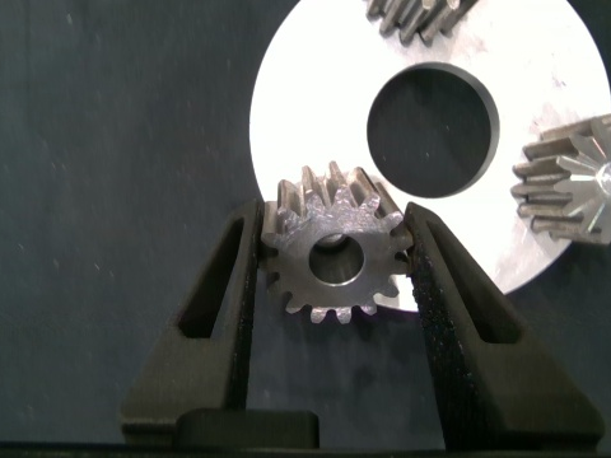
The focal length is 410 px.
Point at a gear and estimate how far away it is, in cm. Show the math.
Pixel: (595, 186)
Opposite edges: (595, 118), (600, 243)
Apparent size = sqrt((600 - 595)**2 + (243 - 118)**2) = 125 px
Actual size ~ 4.3 cm
Depth = focal length * actual size / apparent size = 410 * 4.3 / 125 = 14.1 cm
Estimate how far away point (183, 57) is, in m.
0.161
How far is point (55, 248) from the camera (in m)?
0.164
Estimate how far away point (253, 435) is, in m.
0.060
